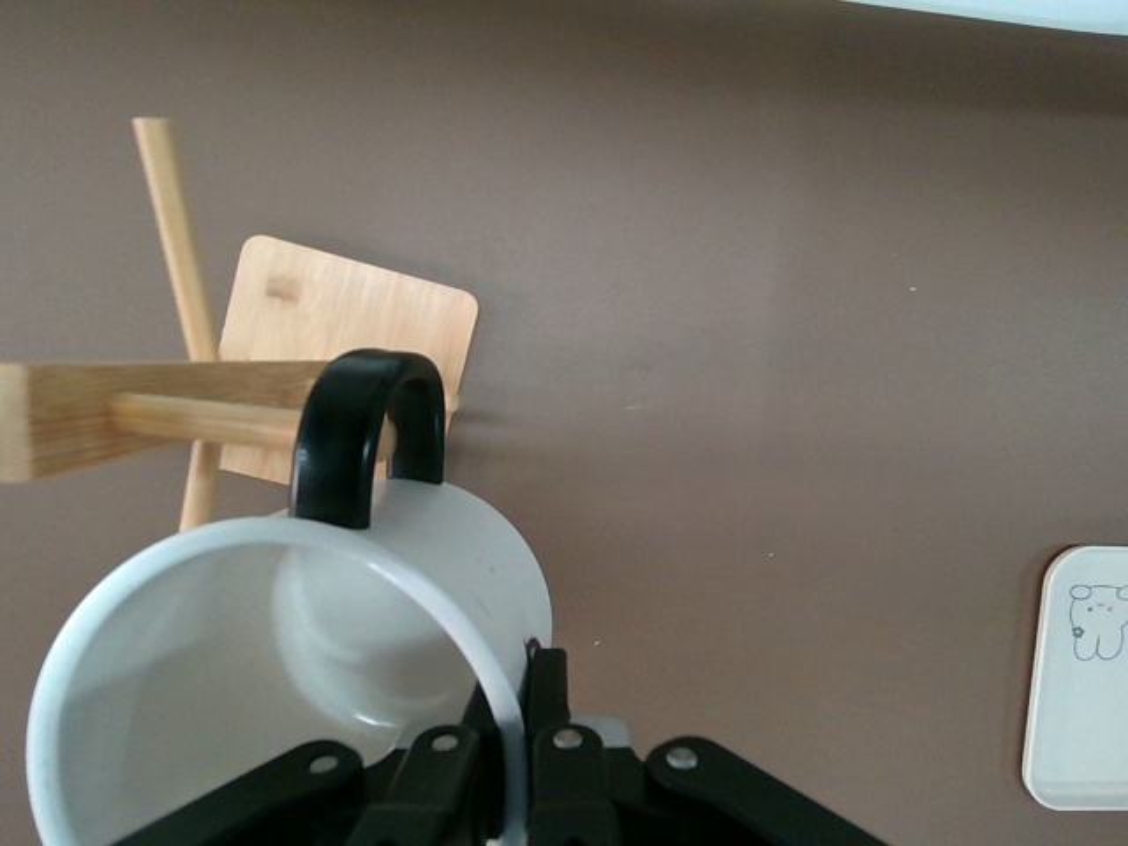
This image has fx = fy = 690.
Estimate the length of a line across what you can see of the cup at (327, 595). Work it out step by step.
Actual size ≈ 10.2 cm
Edge pixels: (83, 601), (545, 591)
Size in the image = √((545 - 83)² + (601 - 591)²) = 462 px
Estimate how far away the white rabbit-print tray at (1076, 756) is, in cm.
57.9
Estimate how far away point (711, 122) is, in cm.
47.9
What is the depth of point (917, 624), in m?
0.530
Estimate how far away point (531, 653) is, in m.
0.157
